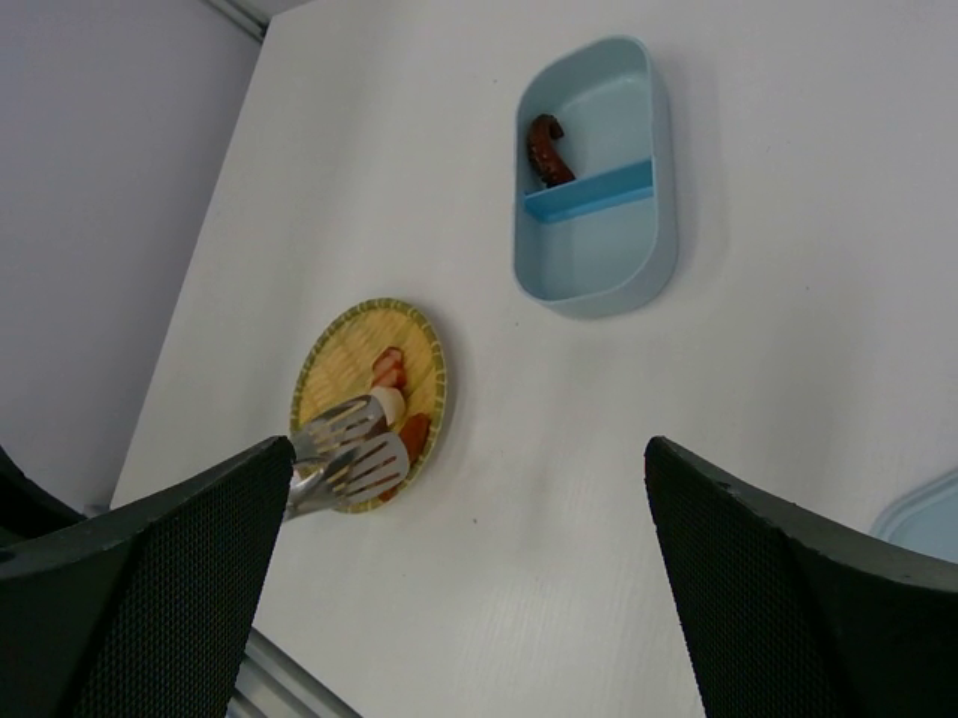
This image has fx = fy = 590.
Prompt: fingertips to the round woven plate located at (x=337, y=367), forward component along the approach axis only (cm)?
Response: 25.5

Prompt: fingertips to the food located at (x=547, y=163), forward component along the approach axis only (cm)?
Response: 29.9

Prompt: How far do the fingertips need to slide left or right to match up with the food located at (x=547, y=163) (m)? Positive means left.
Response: -0.054

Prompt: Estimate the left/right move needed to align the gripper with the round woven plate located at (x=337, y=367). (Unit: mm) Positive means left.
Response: 122

